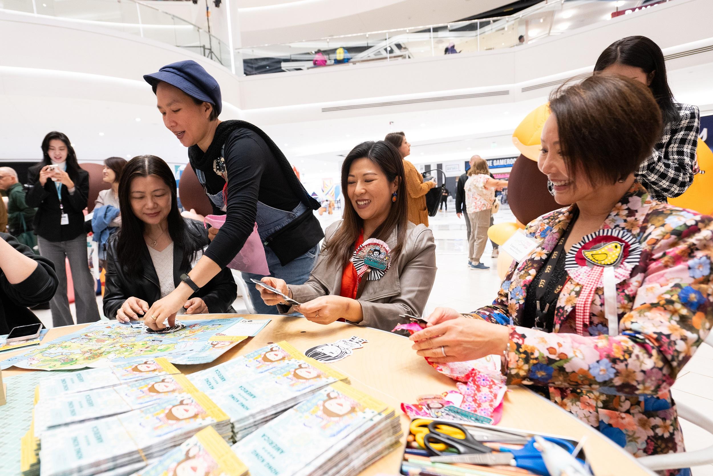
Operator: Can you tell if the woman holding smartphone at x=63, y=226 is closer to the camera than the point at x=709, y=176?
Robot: no
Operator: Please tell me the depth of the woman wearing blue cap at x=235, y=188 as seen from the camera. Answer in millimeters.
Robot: 1546 millimeters
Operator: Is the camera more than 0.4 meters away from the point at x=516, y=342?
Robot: yes
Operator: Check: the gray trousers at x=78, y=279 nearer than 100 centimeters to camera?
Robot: no
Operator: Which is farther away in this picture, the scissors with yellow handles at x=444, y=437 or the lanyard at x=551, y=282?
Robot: the lanyard
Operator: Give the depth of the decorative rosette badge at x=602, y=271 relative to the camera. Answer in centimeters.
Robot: 101.4 centimeters
